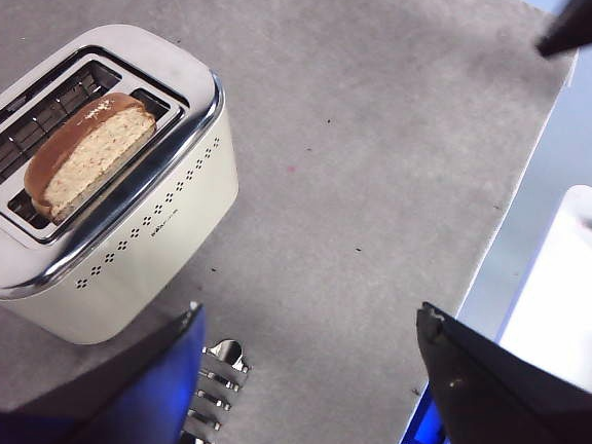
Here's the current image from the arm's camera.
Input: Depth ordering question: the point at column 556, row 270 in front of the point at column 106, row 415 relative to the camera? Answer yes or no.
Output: no
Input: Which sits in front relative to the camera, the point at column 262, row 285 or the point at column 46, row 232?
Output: the point at column 46, row 232
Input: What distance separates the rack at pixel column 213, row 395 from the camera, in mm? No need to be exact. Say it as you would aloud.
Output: four hundred sixty-six millimetres
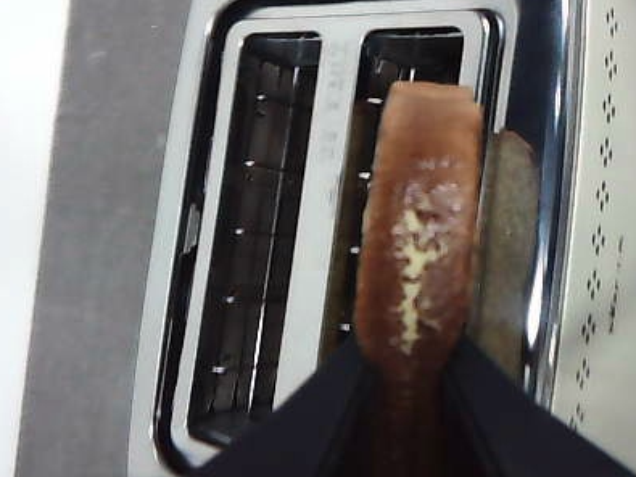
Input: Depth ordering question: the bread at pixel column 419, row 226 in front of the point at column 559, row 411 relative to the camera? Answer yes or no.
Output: yes
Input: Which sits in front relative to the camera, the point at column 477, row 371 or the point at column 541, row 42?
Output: the point at column 477, row 371
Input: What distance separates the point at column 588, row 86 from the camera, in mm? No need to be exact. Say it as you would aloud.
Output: two hundred millimetres
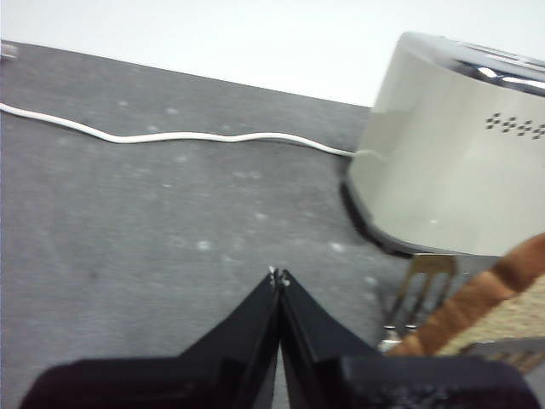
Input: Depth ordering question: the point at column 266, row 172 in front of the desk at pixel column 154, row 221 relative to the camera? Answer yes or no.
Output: no
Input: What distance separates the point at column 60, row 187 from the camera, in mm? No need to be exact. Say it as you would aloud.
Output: three hundred forty-seven millimetres
